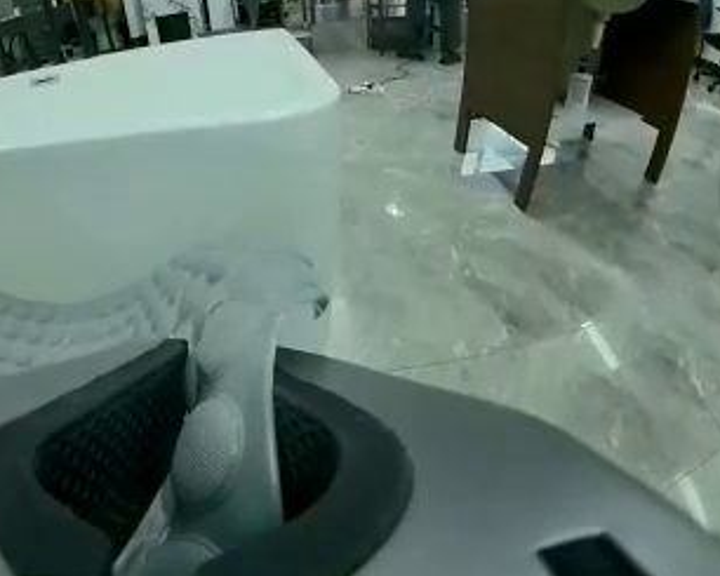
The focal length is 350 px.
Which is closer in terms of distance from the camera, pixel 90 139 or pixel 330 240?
pixel 90 139

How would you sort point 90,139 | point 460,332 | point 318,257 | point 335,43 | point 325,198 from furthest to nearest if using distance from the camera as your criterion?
point 335,43, point 460,332, point 318,257, point 325,198, point 90,139

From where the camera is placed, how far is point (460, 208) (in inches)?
46.60

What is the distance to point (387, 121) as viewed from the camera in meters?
1.674

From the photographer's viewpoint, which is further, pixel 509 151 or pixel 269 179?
pixel 509 151

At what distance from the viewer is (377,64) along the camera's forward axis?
2.495m

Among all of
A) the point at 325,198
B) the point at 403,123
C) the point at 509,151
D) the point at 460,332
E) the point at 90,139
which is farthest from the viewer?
the point at 403,123

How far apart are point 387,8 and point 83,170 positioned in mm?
3389

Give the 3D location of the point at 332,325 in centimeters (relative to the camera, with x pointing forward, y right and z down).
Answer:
(83.5, -5.7, 8.3)

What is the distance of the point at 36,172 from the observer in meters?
0.249

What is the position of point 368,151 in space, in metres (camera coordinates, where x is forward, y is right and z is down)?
(1.430, 0.058, -0.540)

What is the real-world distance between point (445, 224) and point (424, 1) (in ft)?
7.964

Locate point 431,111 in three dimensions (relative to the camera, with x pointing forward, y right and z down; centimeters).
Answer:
(180.1, 42.7, -87.3)

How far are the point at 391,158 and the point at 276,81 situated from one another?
1.076 metres

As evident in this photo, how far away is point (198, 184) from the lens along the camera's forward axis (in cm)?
31.5

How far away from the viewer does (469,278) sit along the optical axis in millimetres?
973

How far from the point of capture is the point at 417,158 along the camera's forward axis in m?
1.405

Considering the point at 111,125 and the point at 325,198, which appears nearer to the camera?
the point at 111,125

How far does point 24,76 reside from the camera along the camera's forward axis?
55.6cm

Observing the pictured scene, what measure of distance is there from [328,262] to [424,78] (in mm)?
2273

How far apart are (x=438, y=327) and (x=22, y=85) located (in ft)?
4.008

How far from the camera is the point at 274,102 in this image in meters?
0.311

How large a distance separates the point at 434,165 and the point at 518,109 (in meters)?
0.385
